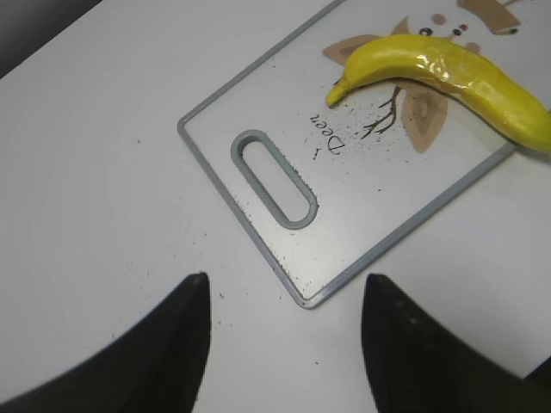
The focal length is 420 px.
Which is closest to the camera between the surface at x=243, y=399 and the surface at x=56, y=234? the surface at x=243, y=399
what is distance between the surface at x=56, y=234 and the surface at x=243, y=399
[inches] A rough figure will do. roughly 10 inches
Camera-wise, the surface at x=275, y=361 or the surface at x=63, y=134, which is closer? the surface at x=275, y=361
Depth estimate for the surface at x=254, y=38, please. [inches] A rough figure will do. roughly 18 inches
